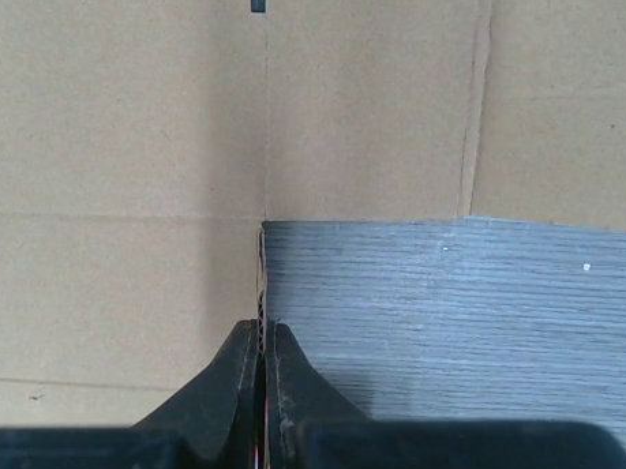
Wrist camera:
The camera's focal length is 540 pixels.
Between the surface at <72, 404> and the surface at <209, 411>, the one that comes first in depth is the surface at <209, 411>.
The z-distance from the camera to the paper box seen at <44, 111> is 16 cm.
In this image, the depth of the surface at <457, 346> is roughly 19 cm.
